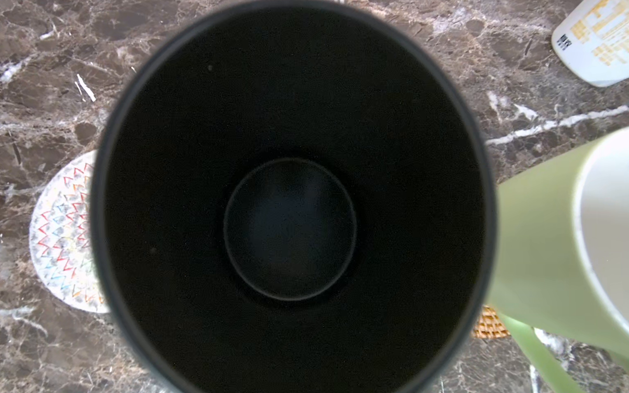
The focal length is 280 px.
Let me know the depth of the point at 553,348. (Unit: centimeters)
approximately 20.7cm

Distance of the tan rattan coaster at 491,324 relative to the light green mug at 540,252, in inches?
approximately 4.2in

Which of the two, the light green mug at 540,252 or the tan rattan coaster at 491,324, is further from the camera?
the tan rattan coaster

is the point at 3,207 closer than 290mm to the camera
yes

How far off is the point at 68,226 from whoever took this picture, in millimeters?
approximately 176mm

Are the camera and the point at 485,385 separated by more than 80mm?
yes

